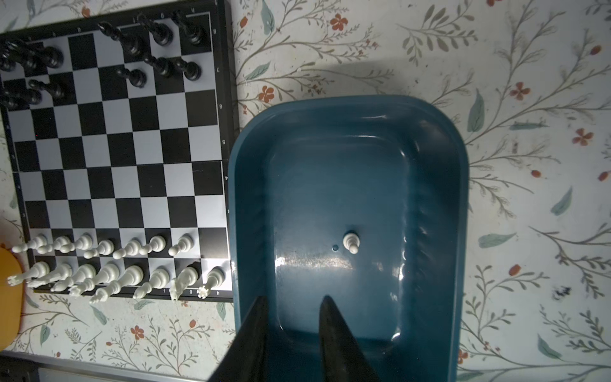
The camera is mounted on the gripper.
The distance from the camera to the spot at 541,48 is 17.7 cm.
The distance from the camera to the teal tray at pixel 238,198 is 16.6 cm.
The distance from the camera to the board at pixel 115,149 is 22.8 cm.
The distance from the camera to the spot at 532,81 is 18.1 cm.
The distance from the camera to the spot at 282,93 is 21.3 cm.
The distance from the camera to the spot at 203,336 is 25.8 cm.
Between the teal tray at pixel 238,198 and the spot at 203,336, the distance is 19.7 cm.
